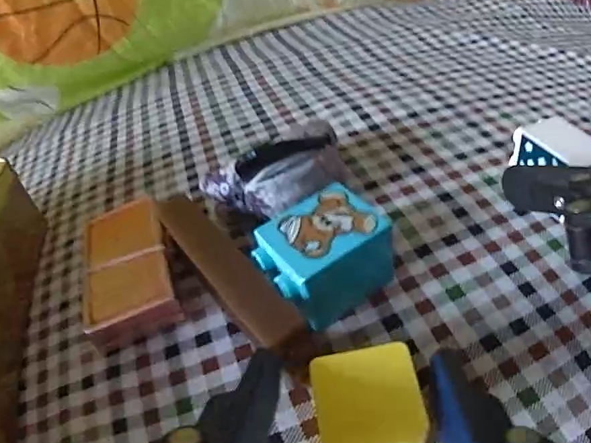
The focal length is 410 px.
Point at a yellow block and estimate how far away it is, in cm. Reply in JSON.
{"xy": [368, 407], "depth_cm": 10.3}
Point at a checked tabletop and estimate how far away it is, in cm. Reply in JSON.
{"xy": [499, 335], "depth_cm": 14.0}
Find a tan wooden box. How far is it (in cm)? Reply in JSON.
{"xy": [130, 274], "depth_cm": 15.2}
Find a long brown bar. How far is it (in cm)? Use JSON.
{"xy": [237, 267], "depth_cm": 14.0}
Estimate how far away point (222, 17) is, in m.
0.33
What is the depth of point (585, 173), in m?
0.12
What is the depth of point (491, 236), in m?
0.17
